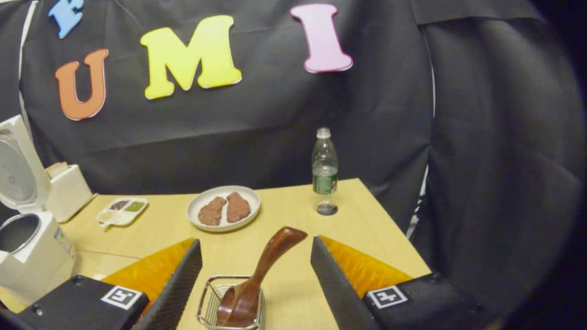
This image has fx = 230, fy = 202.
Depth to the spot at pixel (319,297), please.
Approximately 29.7 cm.
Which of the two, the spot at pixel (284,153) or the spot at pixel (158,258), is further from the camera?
The spot at pixel (284,153).
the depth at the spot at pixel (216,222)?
Approximately 50.2 cm.
